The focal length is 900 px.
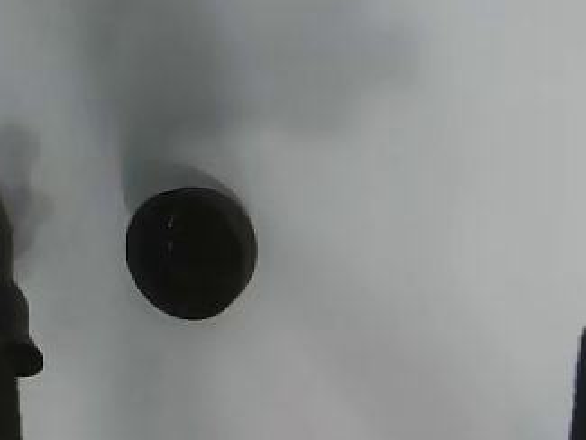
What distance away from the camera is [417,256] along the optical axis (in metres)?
0.332

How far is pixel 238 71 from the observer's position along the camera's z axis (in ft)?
1.119

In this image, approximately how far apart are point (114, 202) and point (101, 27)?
0.071 m

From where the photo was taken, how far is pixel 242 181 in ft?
1.148

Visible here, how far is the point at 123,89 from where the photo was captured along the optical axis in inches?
14.11

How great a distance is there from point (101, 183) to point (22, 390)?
0.343ft

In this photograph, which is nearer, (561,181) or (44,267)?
(561,181)

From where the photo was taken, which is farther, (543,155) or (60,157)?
(60,157)

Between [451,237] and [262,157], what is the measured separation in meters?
0.077

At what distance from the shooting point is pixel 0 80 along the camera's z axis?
0.375 meters

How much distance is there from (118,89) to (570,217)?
0.179m

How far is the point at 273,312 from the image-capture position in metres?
0.357

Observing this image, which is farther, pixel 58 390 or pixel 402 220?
pixel 58 390

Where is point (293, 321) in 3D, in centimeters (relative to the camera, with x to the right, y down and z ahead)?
(0.0, 3.9, 35.4)

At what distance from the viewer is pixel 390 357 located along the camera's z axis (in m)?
0.344

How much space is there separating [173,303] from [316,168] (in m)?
0.073

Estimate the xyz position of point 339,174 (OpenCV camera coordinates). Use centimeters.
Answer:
(1.8, -1.7, 33.7)

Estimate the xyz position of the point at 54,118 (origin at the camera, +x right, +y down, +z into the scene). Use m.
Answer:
(-0.099, -0.042, 0.371)

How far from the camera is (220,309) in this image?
1.102 ft

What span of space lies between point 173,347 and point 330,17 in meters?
0.149

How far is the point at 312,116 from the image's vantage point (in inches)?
13.20
